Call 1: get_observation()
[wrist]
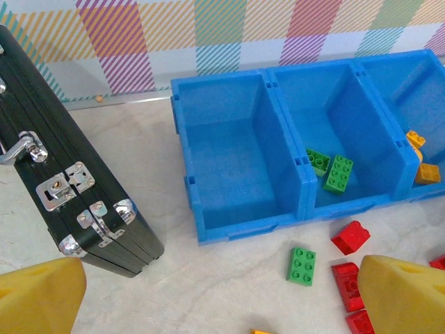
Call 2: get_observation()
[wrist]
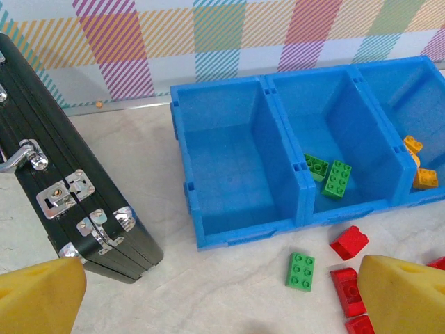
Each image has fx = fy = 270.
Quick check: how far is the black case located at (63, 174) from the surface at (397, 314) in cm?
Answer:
24 centimetres.
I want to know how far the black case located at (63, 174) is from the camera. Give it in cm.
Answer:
23 centimetres.
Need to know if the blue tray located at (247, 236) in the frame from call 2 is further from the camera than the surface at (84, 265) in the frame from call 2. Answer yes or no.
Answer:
Yes.
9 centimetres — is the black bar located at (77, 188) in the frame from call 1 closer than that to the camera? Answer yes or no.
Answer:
No.
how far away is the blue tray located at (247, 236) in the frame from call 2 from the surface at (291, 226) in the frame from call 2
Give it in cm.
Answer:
6 centimetres.
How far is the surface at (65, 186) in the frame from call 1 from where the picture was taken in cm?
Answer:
22 centimetres.
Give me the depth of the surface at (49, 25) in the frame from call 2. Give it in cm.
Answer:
41 centimetres.
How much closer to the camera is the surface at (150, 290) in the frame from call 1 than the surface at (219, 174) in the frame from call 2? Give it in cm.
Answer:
9 centimetres.
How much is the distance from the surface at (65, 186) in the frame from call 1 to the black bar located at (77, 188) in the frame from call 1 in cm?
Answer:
1 centimetre.
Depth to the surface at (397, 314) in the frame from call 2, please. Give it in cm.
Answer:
7 centimetres.
